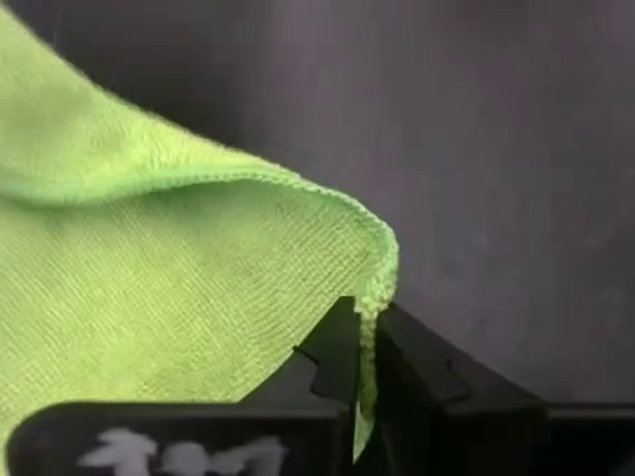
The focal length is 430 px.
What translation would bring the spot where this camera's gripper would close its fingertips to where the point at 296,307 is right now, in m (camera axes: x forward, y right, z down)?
(0.011, -0.016, 0.000)

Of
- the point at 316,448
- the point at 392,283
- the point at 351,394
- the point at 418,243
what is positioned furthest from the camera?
the point at 418,243

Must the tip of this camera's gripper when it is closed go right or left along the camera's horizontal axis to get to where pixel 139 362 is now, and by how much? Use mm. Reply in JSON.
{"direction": "left", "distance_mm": 62}

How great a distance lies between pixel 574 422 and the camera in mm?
34

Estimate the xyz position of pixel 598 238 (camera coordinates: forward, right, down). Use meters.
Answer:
(0.123, 0.082, 0.000)

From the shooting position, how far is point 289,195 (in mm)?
121

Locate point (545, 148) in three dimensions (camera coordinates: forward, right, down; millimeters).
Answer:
(132, 71, -28)

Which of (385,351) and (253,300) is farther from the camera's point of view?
(253,300)

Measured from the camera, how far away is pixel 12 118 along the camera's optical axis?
13.2cm

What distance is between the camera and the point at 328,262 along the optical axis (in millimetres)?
119

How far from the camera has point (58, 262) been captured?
0.129 metres

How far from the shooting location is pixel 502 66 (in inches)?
5.52

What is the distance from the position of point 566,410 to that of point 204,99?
0.464 feet

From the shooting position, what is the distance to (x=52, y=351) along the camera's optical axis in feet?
0.407

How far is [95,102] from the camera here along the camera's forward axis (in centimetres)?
13.3

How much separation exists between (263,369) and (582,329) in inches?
3.51

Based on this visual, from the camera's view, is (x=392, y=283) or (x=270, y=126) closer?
(x=392, y=283)

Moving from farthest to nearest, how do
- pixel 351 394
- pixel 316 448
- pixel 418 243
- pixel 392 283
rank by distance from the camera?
pixel 418 243 → pixel 392 283 → pixel 351 394 → pixel 316 448

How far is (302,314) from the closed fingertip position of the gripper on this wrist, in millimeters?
18

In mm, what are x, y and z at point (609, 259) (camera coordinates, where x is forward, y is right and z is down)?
(121, 84, 6)

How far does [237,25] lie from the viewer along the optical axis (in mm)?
154

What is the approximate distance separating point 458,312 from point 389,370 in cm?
4.8

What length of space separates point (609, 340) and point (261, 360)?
9.6 cm

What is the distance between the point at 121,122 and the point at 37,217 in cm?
3.9

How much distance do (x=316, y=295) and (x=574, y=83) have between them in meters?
0.107

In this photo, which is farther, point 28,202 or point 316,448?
point 28,202

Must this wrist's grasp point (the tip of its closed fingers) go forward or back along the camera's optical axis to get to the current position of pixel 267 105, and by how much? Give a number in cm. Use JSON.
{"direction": "forward", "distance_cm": 3.5}
